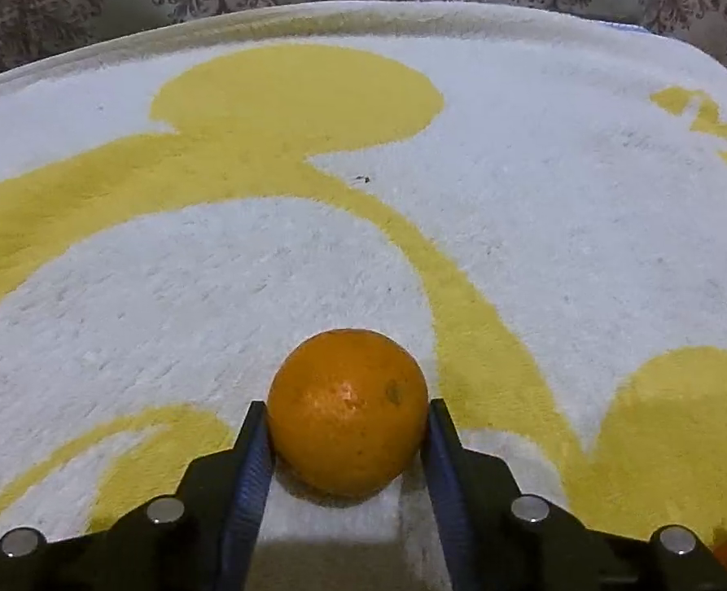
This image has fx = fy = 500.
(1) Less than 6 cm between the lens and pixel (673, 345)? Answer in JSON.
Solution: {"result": false}
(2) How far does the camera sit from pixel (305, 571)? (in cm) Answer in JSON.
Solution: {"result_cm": 11.1}
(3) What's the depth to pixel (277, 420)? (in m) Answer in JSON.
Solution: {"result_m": 0.108}
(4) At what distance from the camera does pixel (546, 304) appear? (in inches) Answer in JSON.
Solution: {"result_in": 6.5}
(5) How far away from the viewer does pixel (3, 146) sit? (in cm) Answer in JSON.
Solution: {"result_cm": 20.8}
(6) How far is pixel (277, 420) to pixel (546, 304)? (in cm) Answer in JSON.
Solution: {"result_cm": 10.3}
